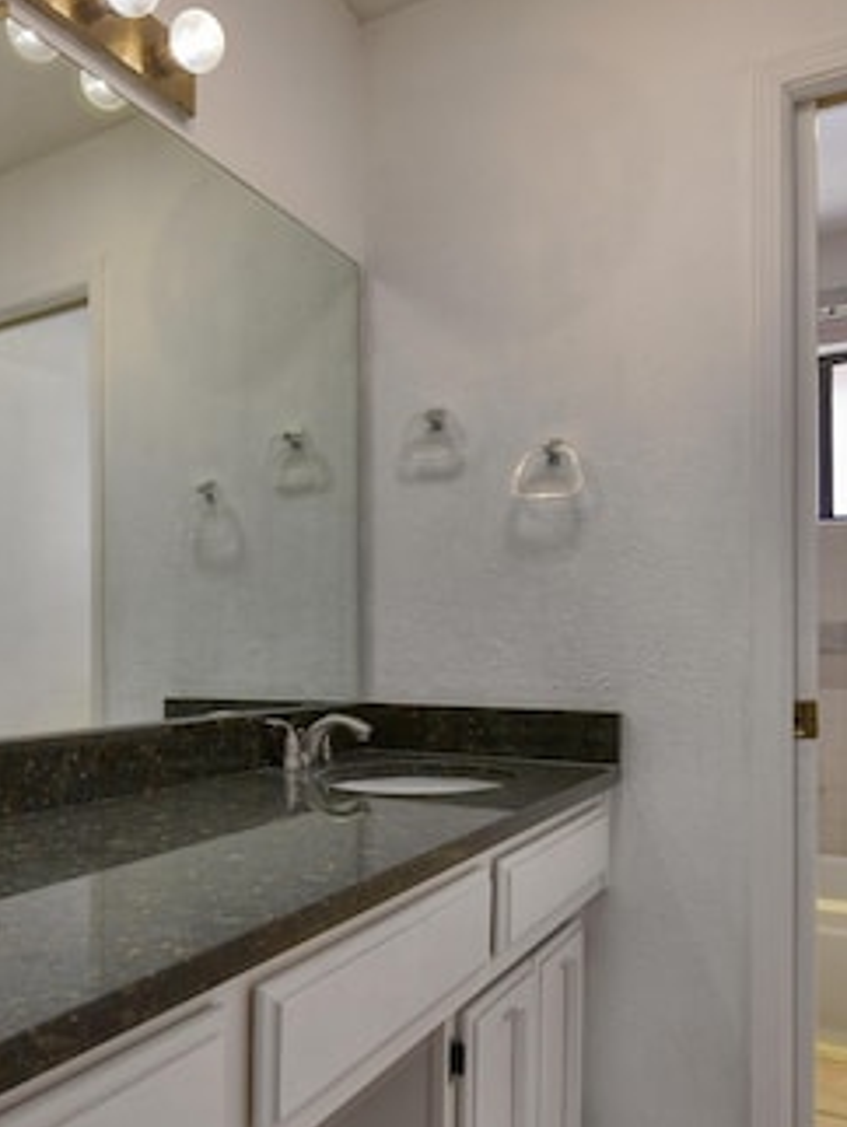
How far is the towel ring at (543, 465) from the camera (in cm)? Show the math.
Opposite edges: (510, 480), (584, 480)
True size ≈ 12.5 cm
Size in the image = 584 − 510 = 74 px
Focal length ≈ 930 px
Depth = focal length × true size ÷ size in the image = 930 × 12.5 ÷ 74 = 157.1 cm
